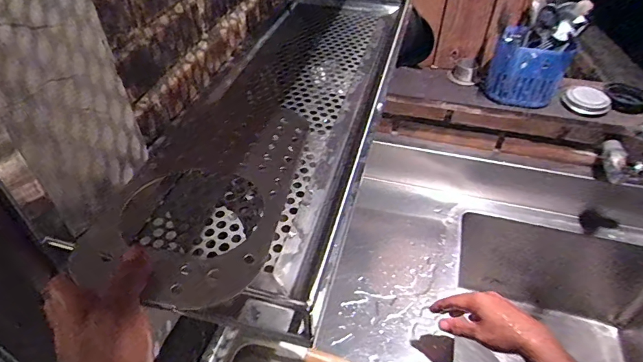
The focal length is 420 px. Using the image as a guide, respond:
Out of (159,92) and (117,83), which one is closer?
(117,83)

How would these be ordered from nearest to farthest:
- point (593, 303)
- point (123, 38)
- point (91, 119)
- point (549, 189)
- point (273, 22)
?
point (91, 119)
point (123, 38)
point (273, 22)
point (549, 189)
point (593, 303)

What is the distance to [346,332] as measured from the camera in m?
0.76

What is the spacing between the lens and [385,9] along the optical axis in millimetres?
793

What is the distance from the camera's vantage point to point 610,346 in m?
1.09

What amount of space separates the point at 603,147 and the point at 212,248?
88.1cm

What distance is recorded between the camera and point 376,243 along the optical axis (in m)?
0.90

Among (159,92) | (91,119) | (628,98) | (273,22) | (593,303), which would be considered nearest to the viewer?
(91,119)

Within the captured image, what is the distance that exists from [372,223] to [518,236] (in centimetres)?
35.9

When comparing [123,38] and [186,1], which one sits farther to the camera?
[186,1]

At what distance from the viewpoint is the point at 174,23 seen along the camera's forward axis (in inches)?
19.59

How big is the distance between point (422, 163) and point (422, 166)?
15mm

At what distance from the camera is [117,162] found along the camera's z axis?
418 millimetres

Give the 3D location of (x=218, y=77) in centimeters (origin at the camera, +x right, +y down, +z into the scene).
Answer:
(-14.5, -14.6, 59.9)

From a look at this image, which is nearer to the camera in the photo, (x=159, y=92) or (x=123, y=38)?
(x=123, y=38)

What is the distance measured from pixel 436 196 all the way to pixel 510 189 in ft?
0.59

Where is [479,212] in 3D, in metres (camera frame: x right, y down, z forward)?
(0.367, 0.073, 0.985)

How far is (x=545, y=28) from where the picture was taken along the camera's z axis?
79.2 centimetres

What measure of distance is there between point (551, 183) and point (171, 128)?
83.9 cm

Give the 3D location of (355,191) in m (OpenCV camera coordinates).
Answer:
(0.036, 0.011, 0.447)

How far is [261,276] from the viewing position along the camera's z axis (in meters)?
0.38

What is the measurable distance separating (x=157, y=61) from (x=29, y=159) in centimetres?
20.2

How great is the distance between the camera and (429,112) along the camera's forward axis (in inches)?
36.18
